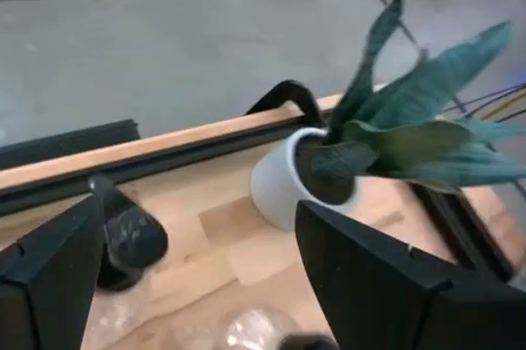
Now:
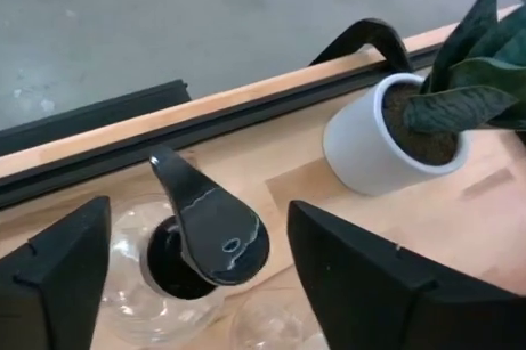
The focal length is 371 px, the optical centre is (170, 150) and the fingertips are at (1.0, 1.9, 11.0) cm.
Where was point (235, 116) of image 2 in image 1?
[176, 155]
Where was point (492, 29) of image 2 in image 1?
[369, 99]
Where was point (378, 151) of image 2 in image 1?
[291, 191]
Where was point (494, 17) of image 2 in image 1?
[370, 90]
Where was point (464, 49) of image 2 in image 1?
[351, 113]
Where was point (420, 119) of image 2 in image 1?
[322, 165]
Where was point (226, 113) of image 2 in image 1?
[169, 152]
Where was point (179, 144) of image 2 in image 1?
[124, 177]
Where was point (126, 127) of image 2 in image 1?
[78, 159]
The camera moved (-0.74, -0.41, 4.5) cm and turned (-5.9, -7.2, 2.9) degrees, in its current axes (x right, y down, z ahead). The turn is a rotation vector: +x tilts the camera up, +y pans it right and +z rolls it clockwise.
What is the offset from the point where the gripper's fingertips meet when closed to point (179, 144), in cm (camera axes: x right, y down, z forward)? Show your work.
In image 1: (124, 177)
Lens distortion: small
With the camera's turn undone = (124, 177) rotated by (5.9, 7.2, -2.9) degrees = (171, 140)
Shift in x = 171 − 179 = -8 px, too small to triangulate
Estimated depth ≈ 32.2 cm
Right of the camera = (x − centre x) × depth / focal length = (179 − 170) × 32.2 / 371 = 0.8 cm
Down from the camera = (y − centre y) × depth / focal length = (144 − 150) × 32.2 / 371 = -0.5 cm
Offset = (right, down, depth) − fingertips = (0.8, -0.5, 32.2) − (1.0, 1.9, 11.0) = (-0.2, -2.4, 21.2) cm
Between the fingers? no
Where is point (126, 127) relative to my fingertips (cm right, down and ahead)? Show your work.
In image 1: (78, 159)
Lens distortion: small
With the camera's turn undone = (78, 159) rotated by (5.9, 7.2, -2.9) degrees = (126, 124)
Shift in y = 124 − 127 = -3 px, too small to triangulate
Estimated depth ≈ 31.9 cm
Right of the camera ≈ -3.9 cm
Down from the camera ≈ -2.1 cm
Offset = (right, down, depth) − fingertips = (-3.9, -2.1, 31.9) − (1.0, 1.9, 11.0) = (-4.9, -4.0, 20.9) cm
Between the fingers? no
